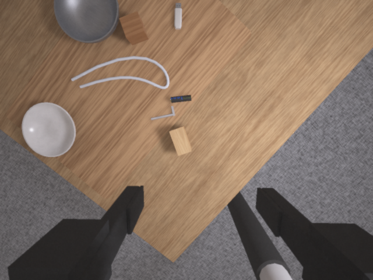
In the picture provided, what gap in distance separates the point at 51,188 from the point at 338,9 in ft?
5.173

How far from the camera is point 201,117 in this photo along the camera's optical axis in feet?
1.455

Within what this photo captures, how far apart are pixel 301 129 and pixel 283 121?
0.782 m

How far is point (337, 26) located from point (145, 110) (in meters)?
0.485

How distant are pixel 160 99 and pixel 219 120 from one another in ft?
0.507

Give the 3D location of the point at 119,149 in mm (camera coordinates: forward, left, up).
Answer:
(459, 172, -23)

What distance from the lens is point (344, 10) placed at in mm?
403

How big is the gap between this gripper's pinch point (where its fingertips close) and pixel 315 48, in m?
0.480

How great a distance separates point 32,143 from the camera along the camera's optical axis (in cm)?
43.7

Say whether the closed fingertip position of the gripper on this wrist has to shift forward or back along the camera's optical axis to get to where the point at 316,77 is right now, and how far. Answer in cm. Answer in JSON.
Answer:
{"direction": "forward", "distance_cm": 29.3}

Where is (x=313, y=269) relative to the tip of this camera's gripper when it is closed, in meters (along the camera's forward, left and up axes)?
(-0.056, -0.043, -0.012)

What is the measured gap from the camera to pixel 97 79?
0.438m

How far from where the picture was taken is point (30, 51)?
0.435 meters

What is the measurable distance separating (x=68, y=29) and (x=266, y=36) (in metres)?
0.450

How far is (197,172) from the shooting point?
0.462 metres

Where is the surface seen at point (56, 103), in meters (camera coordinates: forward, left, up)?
(0.449, 0.328, 0.093)

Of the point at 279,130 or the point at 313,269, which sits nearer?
the point at 313,269

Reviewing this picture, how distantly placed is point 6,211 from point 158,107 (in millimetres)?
1492

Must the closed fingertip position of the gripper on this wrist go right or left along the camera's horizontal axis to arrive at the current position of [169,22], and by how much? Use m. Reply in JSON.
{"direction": "left", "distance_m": 0.051}

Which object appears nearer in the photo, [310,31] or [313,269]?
[313,269]

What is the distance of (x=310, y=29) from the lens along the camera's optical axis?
0.410 metres

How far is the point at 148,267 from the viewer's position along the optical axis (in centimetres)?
122.9

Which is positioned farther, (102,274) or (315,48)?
(315,48)

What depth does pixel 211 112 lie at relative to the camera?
1.447 ft

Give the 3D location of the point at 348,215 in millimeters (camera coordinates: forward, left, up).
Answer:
(1136, -1034, -477)
